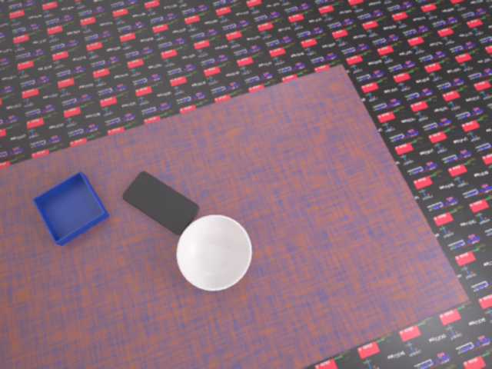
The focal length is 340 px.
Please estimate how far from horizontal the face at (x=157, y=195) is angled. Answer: 0°
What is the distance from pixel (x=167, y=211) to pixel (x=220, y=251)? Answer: 140 millimetres
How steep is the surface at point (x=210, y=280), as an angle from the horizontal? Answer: 46°
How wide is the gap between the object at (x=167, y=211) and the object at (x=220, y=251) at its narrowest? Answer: 26 millimetres
